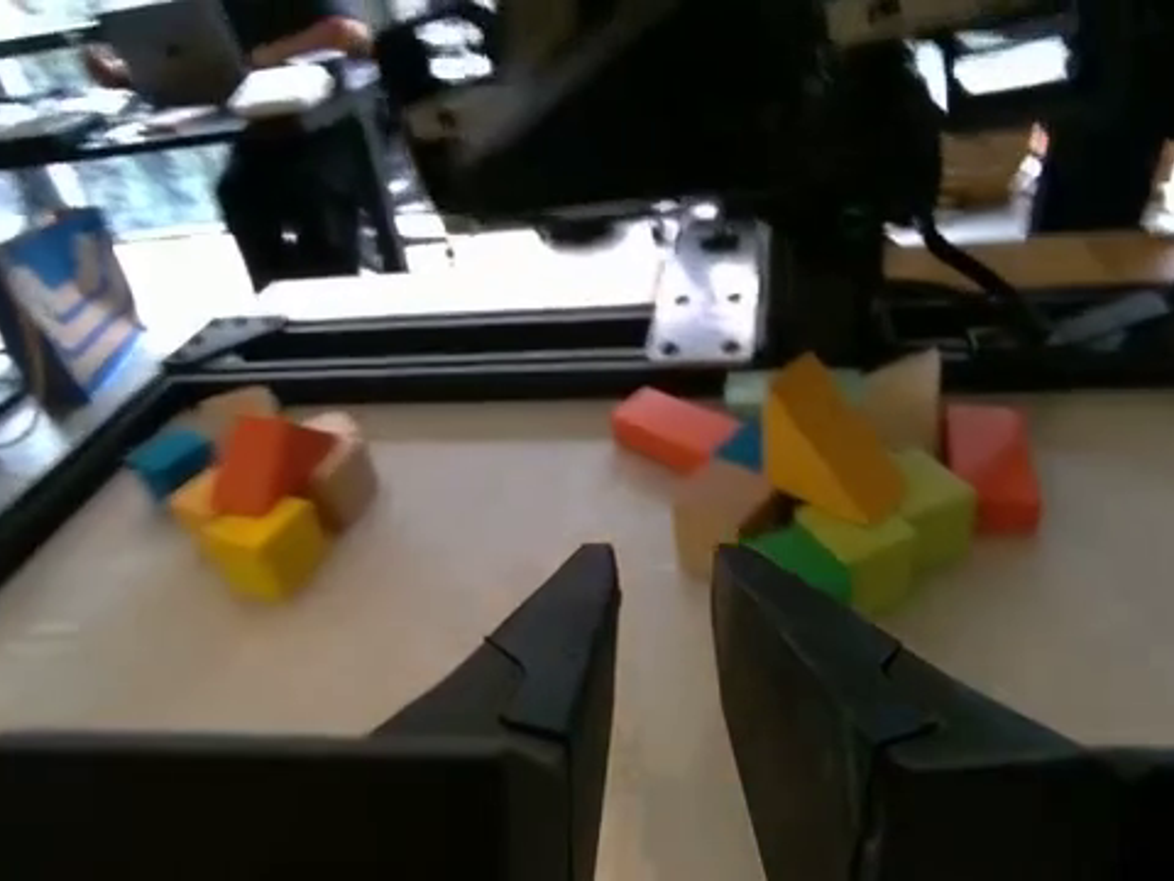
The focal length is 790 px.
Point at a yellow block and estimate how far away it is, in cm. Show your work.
Pixel: (265, 549)
Opposite edges: (217, 567), (326, 538)
Span in the image = sqrt((326 - 217)**2 + (567 - 538)**2) = 113 px
Actual span ~ 4.4 cm
Depth = focal length * actual span / span in the image = 790 * 4.4 / 113 = 30.8 cm
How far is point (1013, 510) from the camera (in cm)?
28.6
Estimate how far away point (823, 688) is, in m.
0.07
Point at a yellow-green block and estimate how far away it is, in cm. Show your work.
Pixel: (940, 498)
Opposite edges: (934, 457), (939, 565)
Span in the image = sqrt((939 - 934)**2 + (565 - 457)**2) = 108 px
Actual span ~ 3.9 cm
Depth = focal length * actual span / span in the image = 790 * 3.9 / 108 = 28.5 cm
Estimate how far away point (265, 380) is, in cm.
44.7
